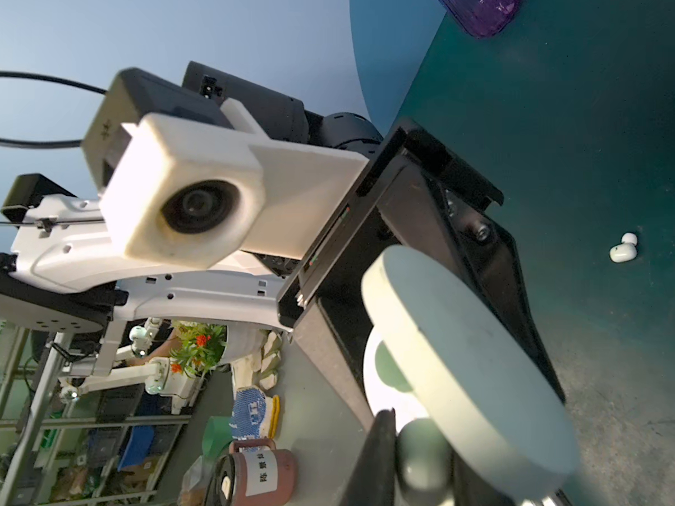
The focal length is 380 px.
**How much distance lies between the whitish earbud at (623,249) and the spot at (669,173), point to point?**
76 mm

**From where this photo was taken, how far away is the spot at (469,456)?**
72 mm

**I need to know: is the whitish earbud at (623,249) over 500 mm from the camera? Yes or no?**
No

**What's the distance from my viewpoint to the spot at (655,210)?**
285 mm

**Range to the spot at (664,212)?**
279 mm

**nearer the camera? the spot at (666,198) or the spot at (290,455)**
The spot at (666,198)

